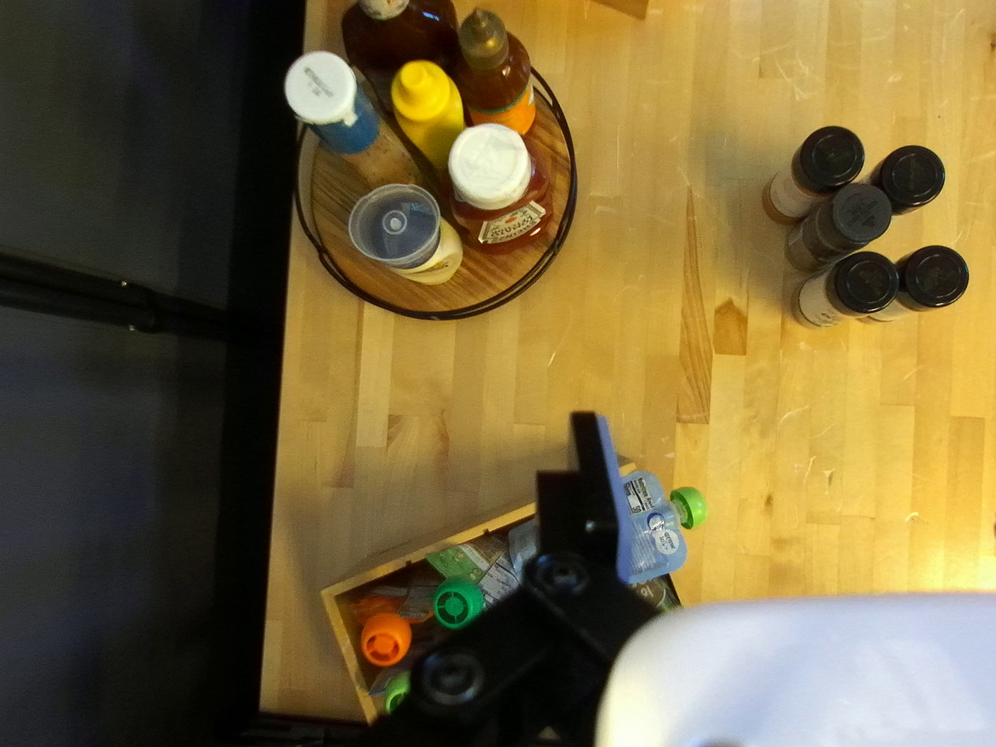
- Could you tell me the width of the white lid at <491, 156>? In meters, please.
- 0.05 meters
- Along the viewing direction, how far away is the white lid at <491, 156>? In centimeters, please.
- 47 centimeters
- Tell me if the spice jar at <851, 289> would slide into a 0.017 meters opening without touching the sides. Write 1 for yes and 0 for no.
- 0
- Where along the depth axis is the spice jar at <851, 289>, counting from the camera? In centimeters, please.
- 52 centimeters
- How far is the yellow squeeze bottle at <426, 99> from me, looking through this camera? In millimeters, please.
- 482 millimeters
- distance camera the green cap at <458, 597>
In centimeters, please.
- 48 centimeters
